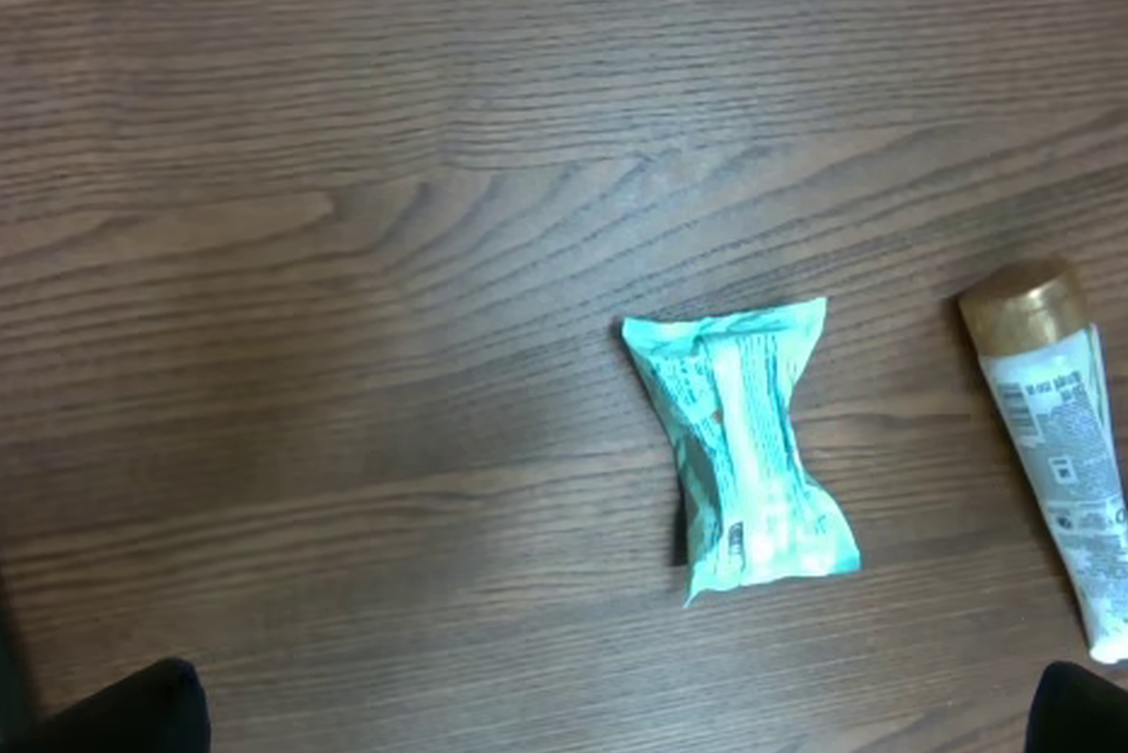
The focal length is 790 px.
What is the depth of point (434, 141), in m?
0.32
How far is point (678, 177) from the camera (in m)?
0.34
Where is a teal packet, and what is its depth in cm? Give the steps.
Position in the image: (717, 364)
Edge pixels: (723, 317), (760, 581)
Apparent size = √((760 - 723)² + (581 - 317)²) = 267 px
Real size ≈ 11.7 cm
Distance = focal length · real size / apparent size = 790 · 11.7 / 267 = 34.6 cm
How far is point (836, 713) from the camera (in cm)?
39.0
